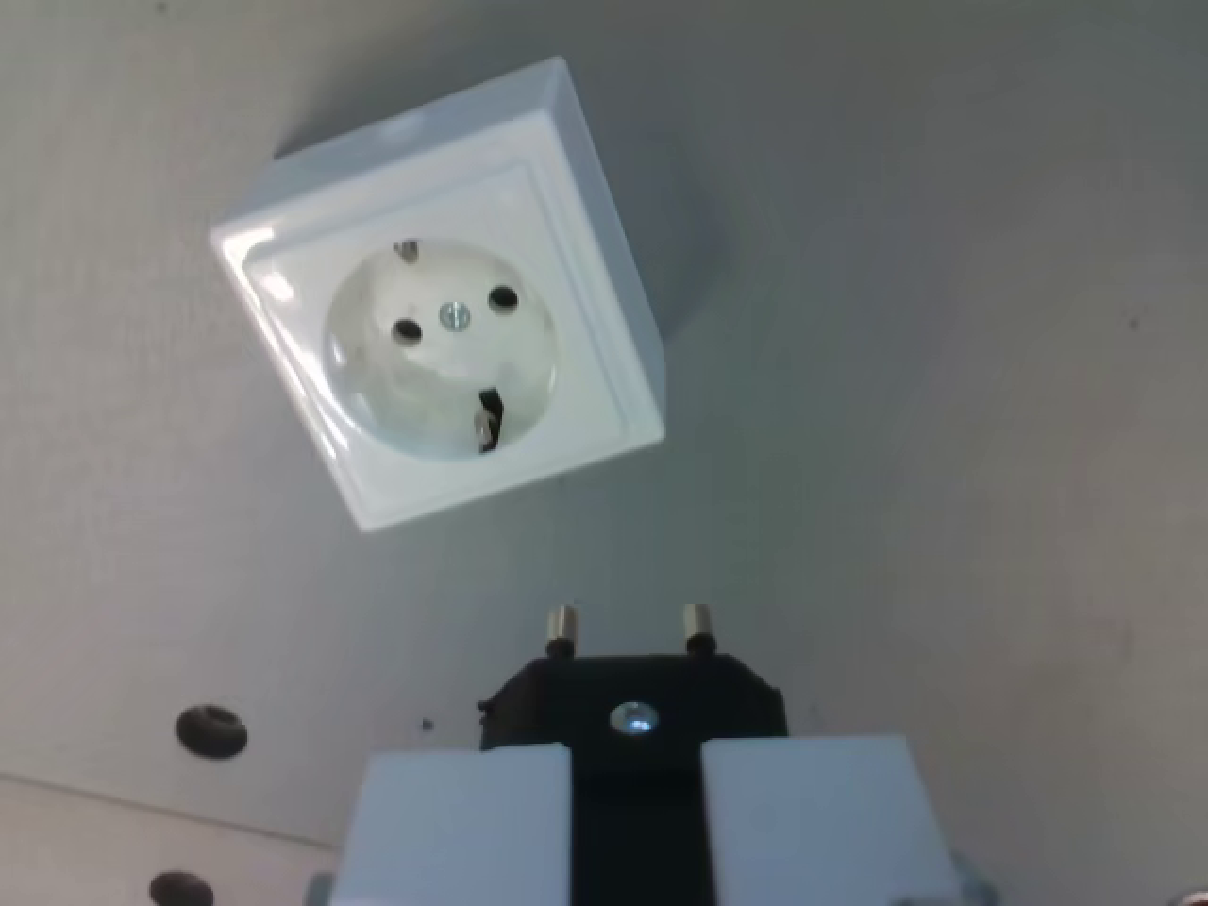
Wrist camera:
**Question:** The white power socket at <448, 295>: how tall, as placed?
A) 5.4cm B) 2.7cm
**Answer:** A

